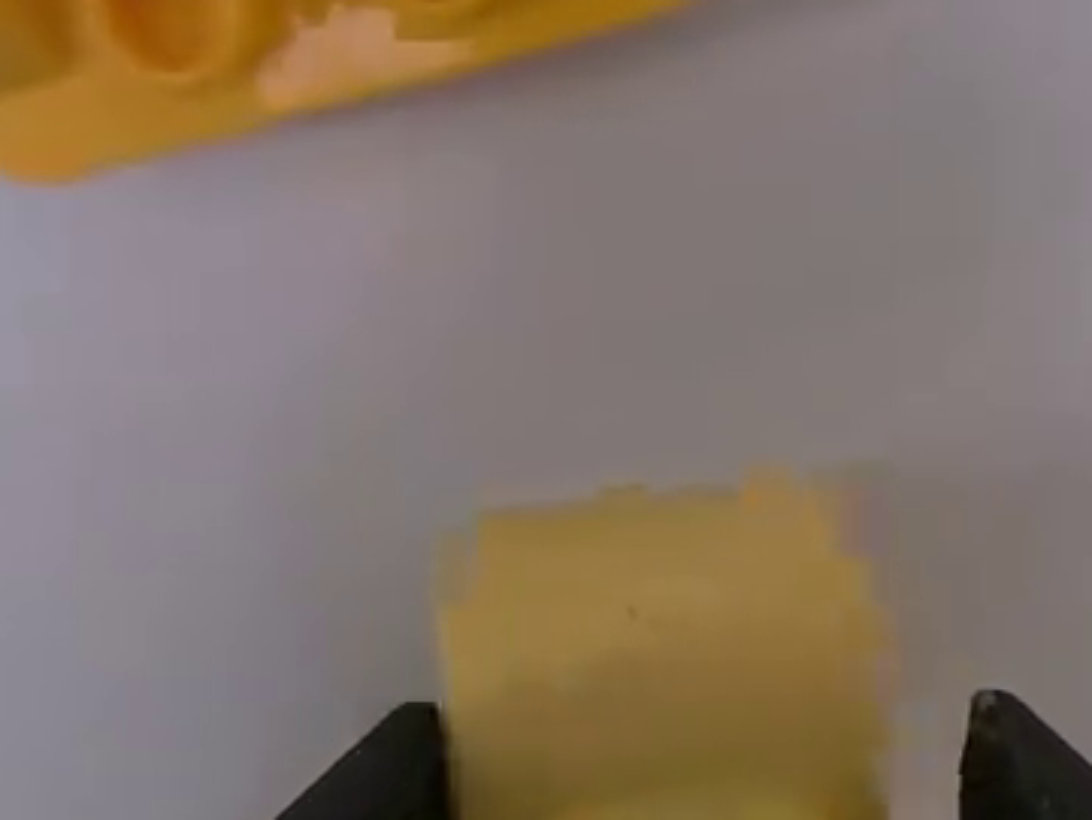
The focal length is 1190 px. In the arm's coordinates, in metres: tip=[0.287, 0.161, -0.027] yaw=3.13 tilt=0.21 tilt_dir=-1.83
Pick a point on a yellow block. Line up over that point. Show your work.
Yellow block: at (673, 682)
Going straight down, the gripper lands at: (708, 763)
Offset right in the image ~ -0.002 m
Offset up in the image ~ 0.013 m
Image right, in the arm's axes = (cos(yaw), sin(yaw)) = (cos(3.13), sin(3.13)) = (-1.000, 0.012)
Image up, in the arm's axes = (-sin(yaw), cos(yaw)) = (-0.012, -1.000)
Move = offset right * image right + offset up * image up = -0.002 * (-1.000, 0.012) + 0.013 * (-0.012, -1.000) = (0.002, -0.013) m
Goal = tip + move = (0.287, 0.161) + (0.002, -0.013) = (0.289, 0.148) m
Distance to move = sqrt(0.002**2 + (-0.013)**2) = 0.013 m
Lined up already (within 0.02 m)? 0.013 < 0.02, so yes
